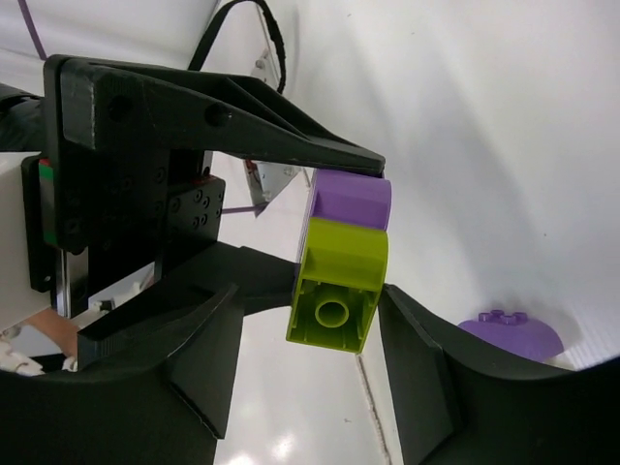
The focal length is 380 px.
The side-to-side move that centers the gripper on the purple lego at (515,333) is 129 mm right.
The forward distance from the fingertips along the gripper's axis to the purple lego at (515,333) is 29 mm.
